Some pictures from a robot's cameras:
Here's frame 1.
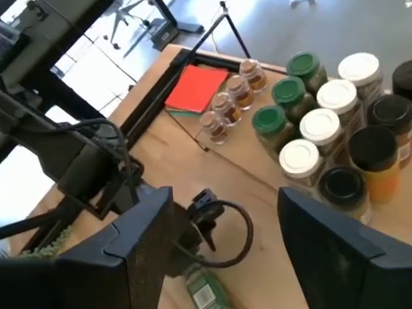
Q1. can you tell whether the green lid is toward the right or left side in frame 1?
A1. right

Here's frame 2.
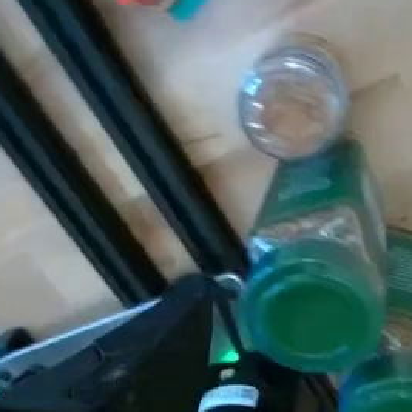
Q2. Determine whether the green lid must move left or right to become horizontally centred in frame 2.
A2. left

